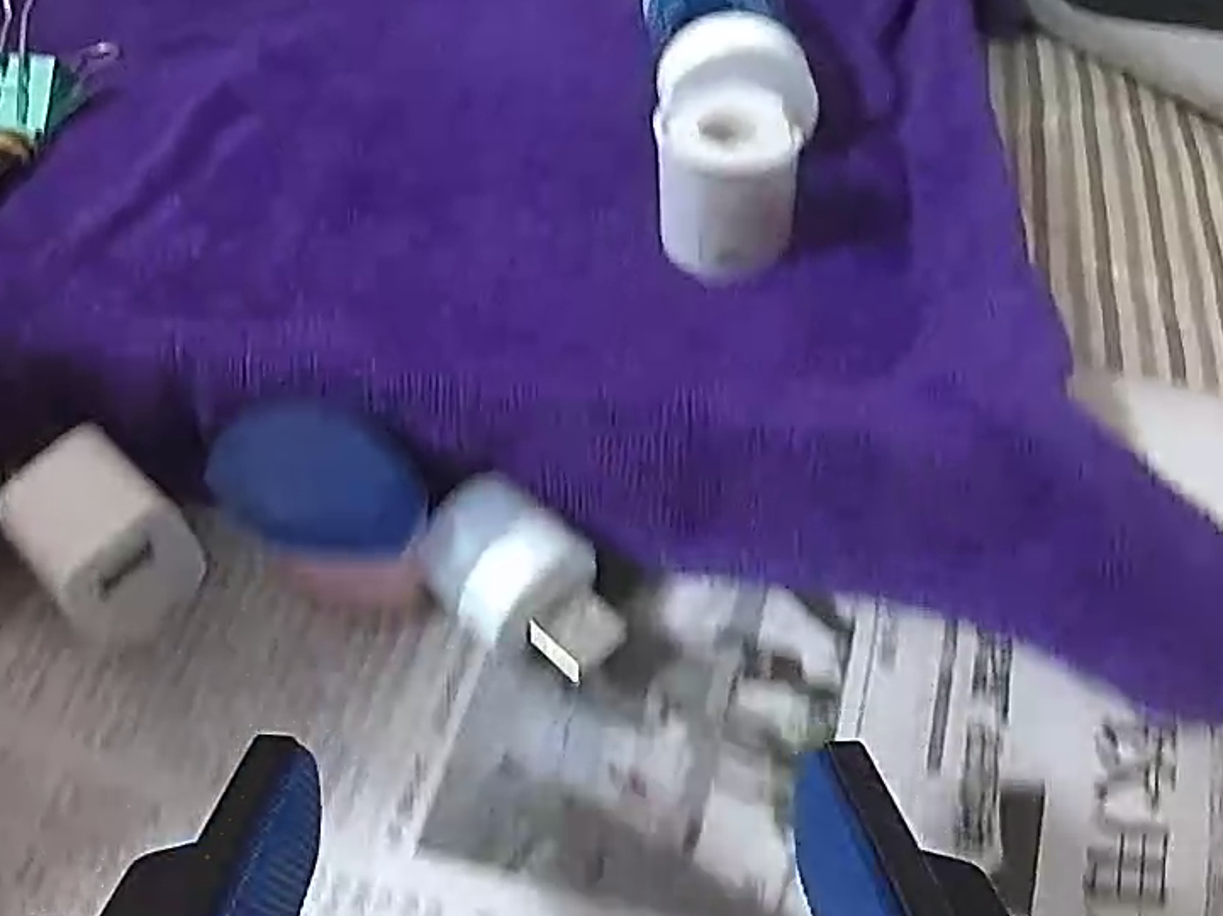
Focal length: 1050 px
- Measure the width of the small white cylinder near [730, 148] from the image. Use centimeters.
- about 2.8 cm
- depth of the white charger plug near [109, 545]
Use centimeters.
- about 16.7 cm
